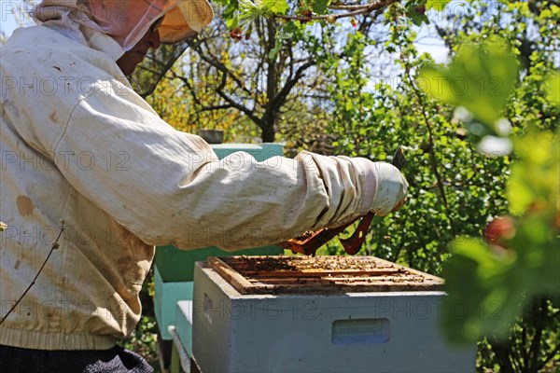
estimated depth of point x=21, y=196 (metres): 1.77
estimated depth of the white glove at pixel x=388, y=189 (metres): 1.81
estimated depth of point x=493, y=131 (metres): 0.90
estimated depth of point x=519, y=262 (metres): 0.89
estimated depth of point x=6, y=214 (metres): 1.77
